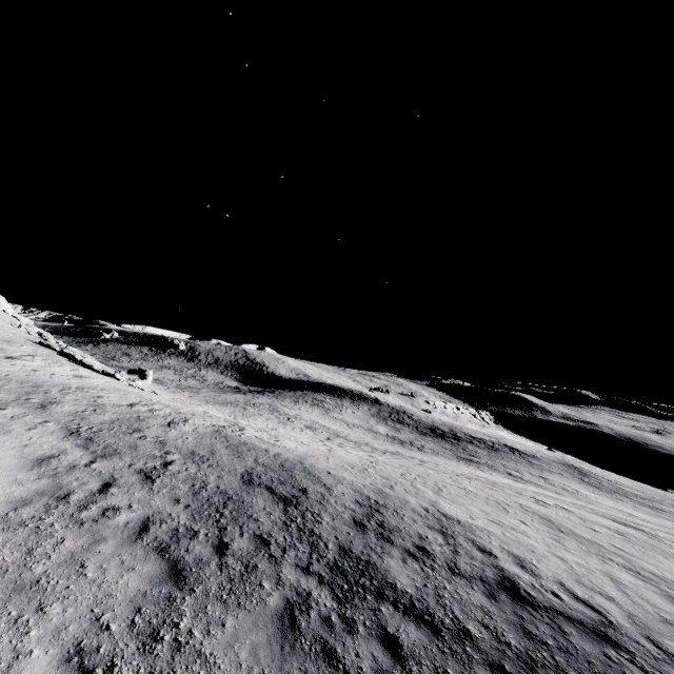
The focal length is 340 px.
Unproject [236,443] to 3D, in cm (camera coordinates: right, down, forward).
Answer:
(-443, 470, 1483)

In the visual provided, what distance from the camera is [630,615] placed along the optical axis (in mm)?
8391

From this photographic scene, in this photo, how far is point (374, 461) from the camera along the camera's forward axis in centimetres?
1973

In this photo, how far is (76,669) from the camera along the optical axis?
476cm

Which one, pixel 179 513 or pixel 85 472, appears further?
pixel 85 472

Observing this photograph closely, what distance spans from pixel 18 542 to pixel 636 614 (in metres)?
14.2

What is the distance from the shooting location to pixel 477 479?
23.5 m

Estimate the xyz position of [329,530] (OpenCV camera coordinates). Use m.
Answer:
(-0.22, 5.43, 9.48)

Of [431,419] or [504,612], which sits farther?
[431,419]

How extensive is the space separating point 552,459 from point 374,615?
64.3m

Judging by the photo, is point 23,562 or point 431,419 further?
point 431,419

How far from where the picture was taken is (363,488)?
509 inches

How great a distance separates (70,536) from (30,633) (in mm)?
2291

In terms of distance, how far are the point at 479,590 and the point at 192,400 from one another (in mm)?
38920

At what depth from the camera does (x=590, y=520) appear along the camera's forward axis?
1659cm

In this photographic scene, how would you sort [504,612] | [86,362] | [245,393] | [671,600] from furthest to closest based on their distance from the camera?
[245,393], [86,362], [671,600], [504,612]

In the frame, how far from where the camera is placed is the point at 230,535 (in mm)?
8367

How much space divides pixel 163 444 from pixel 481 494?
14903 mm

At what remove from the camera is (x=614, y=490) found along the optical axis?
151 feet

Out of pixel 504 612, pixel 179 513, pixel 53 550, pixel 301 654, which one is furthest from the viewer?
pixel 179 513

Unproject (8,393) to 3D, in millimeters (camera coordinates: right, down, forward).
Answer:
(-12868, 2210, 13219)

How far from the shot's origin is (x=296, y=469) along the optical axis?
13.4m

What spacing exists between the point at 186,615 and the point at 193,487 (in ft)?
15.1
